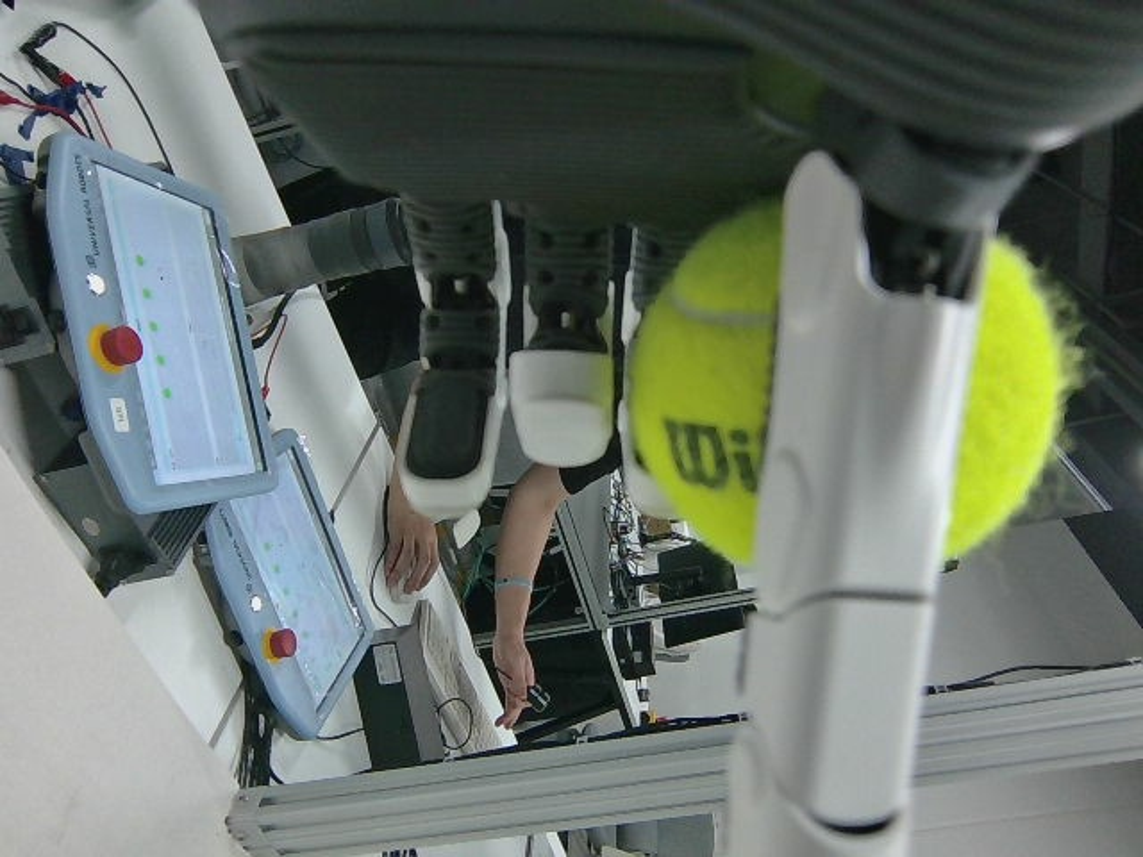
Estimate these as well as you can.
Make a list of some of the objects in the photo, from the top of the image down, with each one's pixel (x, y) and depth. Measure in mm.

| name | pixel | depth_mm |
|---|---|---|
| dark gray box | [399, 709] | 1071 |
| keyboard | [468, 727] | 1367 |

